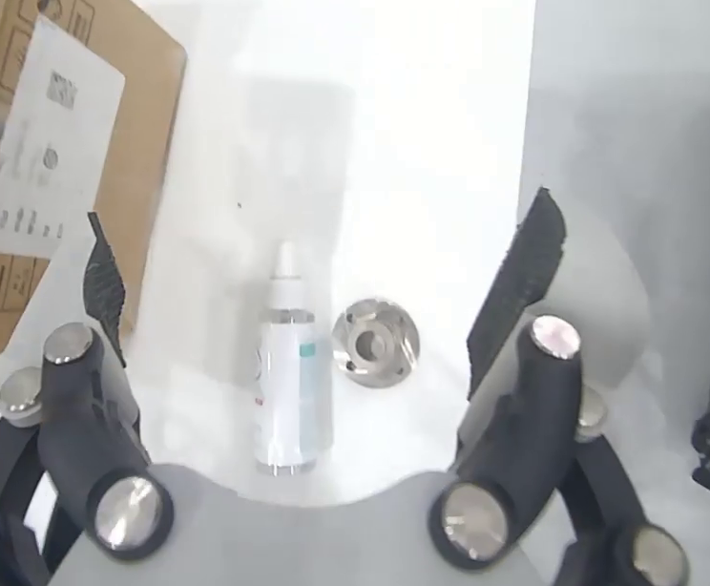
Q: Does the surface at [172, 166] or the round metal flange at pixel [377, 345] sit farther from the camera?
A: surface at [172, 166]
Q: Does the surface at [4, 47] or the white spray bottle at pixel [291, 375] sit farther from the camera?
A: white spray bottle at pixel [291, 375]
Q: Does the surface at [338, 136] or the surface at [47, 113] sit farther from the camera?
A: surface at [338, 136]
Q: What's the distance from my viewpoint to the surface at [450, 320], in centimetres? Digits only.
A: 29.9
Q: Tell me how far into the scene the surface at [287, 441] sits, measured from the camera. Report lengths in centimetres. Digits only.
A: 29.0
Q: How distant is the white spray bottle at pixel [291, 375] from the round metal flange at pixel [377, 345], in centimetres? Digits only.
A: 5.5
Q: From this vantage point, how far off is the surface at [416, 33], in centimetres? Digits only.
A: 30.0
